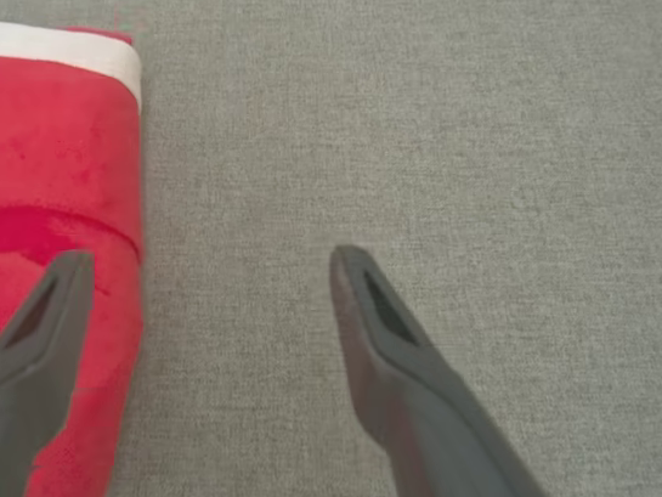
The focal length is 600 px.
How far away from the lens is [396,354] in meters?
0.09

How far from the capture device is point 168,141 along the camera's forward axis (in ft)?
0.72

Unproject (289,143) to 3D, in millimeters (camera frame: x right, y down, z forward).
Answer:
(-16, -40, 226)

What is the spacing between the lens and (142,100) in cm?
22.8

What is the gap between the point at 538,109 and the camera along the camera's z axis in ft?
0.81

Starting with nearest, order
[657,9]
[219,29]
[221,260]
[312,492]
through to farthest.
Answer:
[312,492]
[221,260]
[219,29]
[657,9]

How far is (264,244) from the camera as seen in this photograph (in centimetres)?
20.8

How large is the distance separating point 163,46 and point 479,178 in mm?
138

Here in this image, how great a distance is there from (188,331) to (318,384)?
0.152ft

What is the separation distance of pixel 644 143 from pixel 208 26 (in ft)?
0.59

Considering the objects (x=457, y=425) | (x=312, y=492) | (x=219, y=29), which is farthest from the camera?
(x=219, y=29)

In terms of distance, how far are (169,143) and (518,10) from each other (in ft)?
0.53

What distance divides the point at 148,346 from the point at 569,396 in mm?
137

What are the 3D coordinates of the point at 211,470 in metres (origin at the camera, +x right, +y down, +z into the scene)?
(-0.037, 0.069, 0.179)

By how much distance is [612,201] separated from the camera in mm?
232

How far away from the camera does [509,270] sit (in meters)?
0.22

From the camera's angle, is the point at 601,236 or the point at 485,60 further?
the point at 485,60

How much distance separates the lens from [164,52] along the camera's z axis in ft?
0.79

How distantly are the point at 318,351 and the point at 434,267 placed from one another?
51 mm

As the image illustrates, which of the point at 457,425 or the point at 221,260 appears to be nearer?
the point at 457,425

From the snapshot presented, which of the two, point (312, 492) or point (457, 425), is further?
point (312, 492)

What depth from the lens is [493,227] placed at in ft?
0.73

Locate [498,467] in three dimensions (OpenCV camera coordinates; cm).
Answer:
(1.9, 2.5, 7.1)
